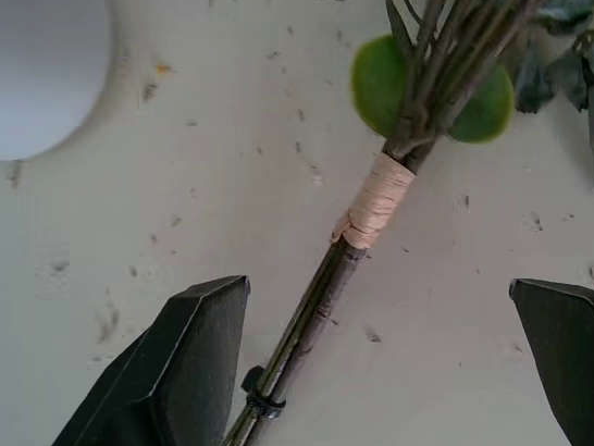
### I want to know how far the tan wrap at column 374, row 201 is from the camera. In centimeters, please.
13.1 centimeters

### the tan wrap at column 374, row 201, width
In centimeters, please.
1.3 centimeters

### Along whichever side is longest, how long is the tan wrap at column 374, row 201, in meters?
0.029 meters

